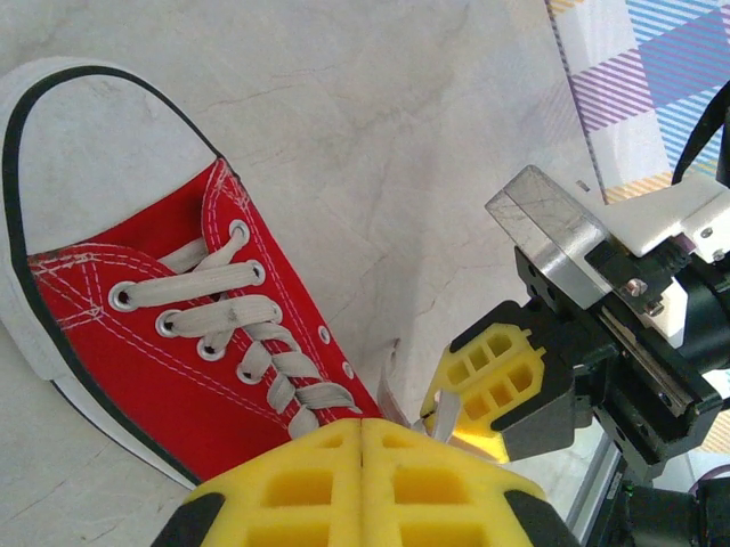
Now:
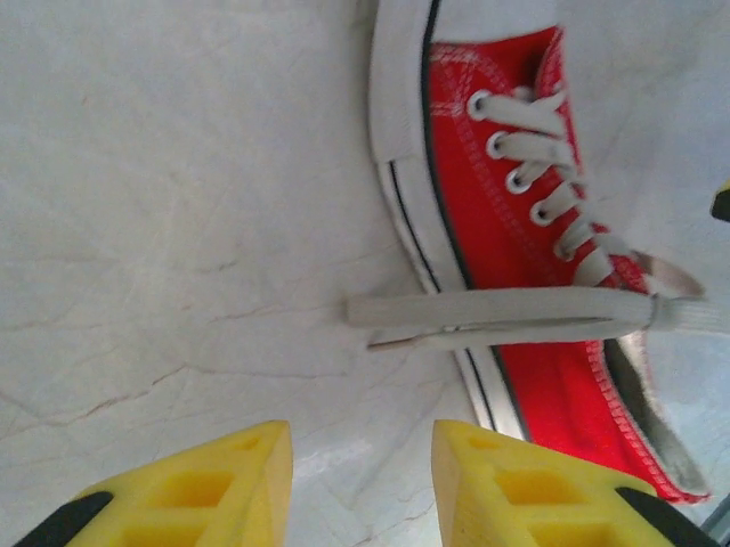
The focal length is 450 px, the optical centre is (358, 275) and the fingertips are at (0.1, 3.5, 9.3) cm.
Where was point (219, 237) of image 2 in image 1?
out of view
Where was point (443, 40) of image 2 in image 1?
[40, 252]
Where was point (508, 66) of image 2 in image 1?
[156, 235]
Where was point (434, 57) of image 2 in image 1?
[37, 271]
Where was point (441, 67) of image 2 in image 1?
[53, 278]
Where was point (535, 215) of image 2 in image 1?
[242, 376]
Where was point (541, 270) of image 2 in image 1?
[272, 421]
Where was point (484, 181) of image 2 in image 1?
[169, 364]
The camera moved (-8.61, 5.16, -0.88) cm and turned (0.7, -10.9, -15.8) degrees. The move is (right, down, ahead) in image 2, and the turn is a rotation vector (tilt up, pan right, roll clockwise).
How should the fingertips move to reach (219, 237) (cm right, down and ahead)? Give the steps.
Match in image 1: out of view, so can't triangulate
Depth by eye ≈ 14.1 cm
Right of the camera = (x − centre x) × depth ÷ focal length = (219 − 358) × 14.1 ÷ 450 = -4.4 cm
Down from the camera = (y − centre y) × depth ÷ focal length = (237 − 275) × 14.1 ÷ 450 = -1.2 cm
Offset = (right, down, depth) − fingertips = (-4.4, -1.2, 14.1) − (0.1, 3.5, 9.3) = (-4.5, -4.7, 4.8) cm
Between the fingers? no
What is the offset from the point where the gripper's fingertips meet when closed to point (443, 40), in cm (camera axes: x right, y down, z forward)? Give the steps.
Match in image 1: (40, 252)
Lens distortion: small
With the camera's turn undone = (40, 252) rotated by (-0.7, 10.9, 15.8) degrees = (169, 194)
Parallax in x = 169 − 443 = -274 px
Pixels from centre = 169 − 358 = -189 px
Depth = (focal length × move right − pixels from centre × move ahead) ÷ parallax = (450 × (-8.61) − (-189) × (-0.88)) ÷ (-274) = (-3874.5 − 166.32) ÷ (-274) = -4040.82 ÷ (-274) = 14.7 cm
Right of the camera = (x − centre x) × depth ÷ focal length = (443 − 358) × 14.7 ÷ 450 = 2.8 cm
Down from the camera = (y − centre y) × depth ÷ focal length = (40 − 275) × 14.7 ÷ 450 = -7.7 cm
Offset = (right, down, depth) − fingertips = (2.8, -7.7, 14.7) − (0.1, 3.5, 9.3) = (2.7, -11.2, 5.4) cm
Between the fingers? no
